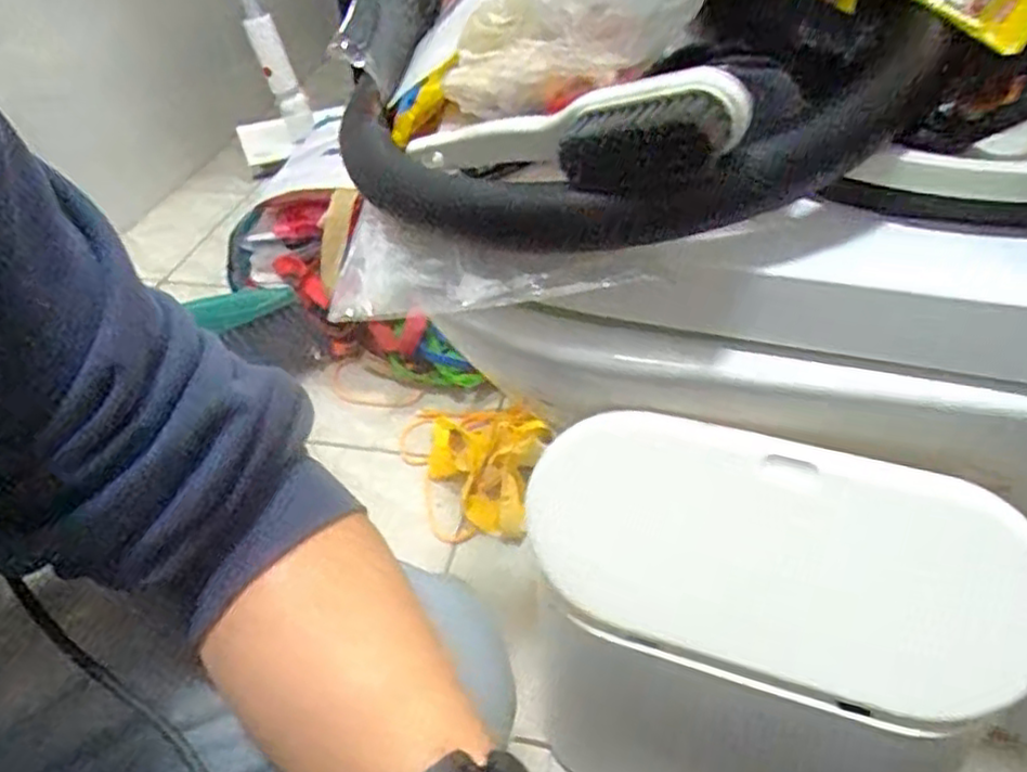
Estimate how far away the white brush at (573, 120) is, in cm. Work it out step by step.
Edges: (406, 146), (750, 122)
True span across the view ≈ 18.1 cm
Span in pixels = √((750 - 406)² + (146 - 122)²) = 345 px
Focal length ≈ 760 px
Distance = focal length · true span / span in pixels = 760 · 18.1 / 345 = 39.9 cm
